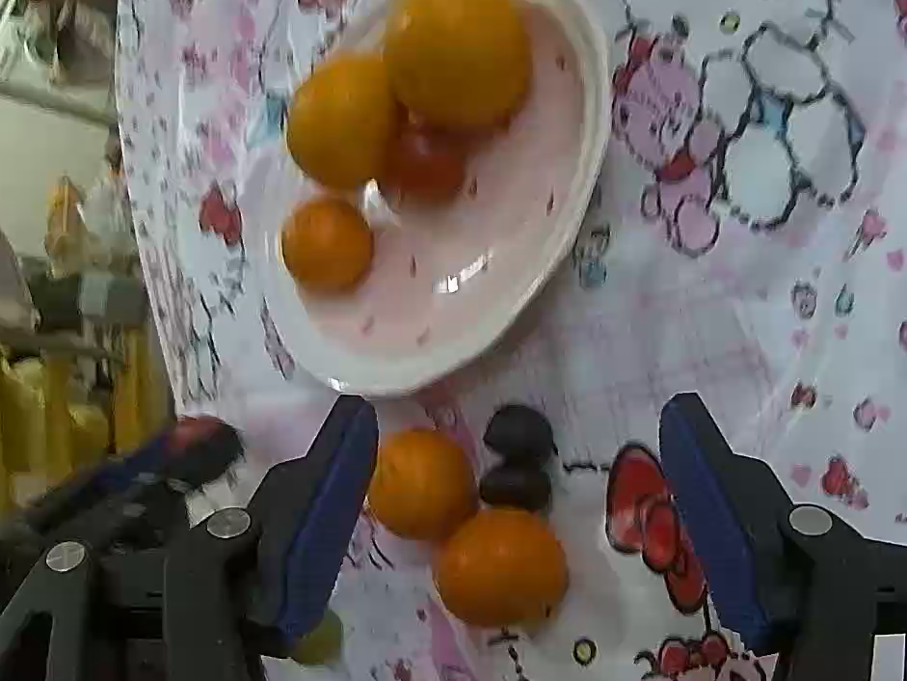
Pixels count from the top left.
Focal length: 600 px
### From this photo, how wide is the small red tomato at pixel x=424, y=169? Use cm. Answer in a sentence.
The small red tomato at pixel x=424, y=169 is approximately 3.4 cm in width.

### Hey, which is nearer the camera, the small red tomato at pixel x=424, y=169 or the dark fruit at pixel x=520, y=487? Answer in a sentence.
Looking at the small red tomato at pixel x=424, y=169 and the dark fruit at pixel x=520, y=487, the camera sits closer to the dark fruit.

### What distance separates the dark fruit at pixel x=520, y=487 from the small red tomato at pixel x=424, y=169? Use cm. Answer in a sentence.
Going straight from the dark fruit at pixel x=520, y=487 to the small red tomato at pixel x=424, y=169 covers 13.1 cm.

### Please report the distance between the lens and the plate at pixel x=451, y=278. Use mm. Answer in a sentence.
The plate at pixel x=451, y=278 appears at a camera distance of 244 mm.

